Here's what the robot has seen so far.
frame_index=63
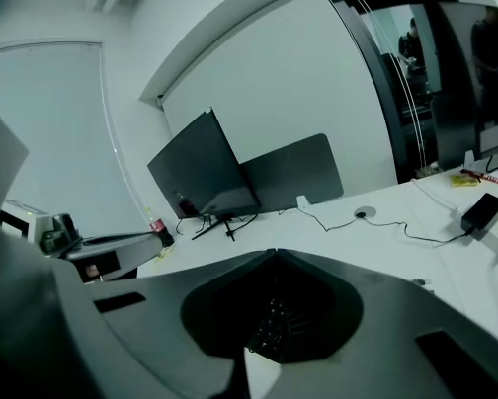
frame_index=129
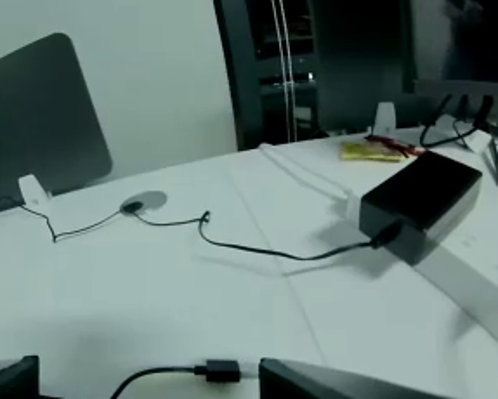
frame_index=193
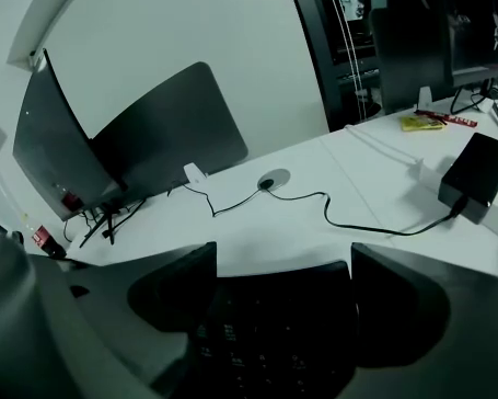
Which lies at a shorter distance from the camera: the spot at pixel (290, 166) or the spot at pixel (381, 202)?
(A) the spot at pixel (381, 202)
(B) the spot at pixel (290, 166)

(A)

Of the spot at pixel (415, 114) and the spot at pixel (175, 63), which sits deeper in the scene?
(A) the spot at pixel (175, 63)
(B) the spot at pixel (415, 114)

(A)

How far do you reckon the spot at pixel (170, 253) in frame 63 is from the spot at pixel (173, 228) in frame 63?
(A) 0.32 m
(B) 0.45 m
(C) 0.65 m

(A)

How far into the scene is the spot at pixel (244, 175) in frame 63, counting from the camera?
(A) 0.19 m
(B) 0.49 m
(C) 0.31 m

(B)

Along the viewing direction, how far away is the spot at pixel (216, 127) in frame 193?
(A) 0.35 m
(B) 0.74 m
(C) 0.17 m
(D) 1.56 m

(A)

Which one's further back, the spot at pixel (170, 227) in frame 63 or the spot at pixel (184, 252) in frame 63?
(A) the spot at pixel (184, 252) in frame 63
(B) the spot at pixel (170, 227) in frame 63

(B)

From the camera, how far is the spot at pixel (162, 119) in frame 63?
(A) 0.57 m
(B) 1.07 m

(B)

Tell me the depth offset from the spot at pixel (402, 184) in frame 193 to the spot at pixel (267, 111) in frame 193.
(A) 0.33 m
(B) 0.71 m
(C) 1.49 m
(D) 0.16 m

(A)

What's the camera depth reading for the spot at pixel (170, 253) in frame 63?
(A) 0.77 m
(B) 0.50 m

(A)

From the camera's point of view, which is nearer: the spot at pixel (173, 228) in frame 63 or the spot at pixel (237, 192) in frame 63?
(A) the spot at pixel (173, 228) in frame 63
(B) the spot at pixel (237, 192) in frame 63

(B)

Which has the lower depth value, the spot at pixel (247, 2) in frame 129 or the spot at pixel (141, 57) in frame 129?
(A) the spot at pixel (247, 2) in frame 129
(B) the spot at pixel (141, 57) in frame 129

(B)

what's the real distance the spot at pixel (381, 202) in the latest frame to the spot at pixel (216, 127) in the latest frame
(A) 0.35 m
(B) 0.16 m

(A)

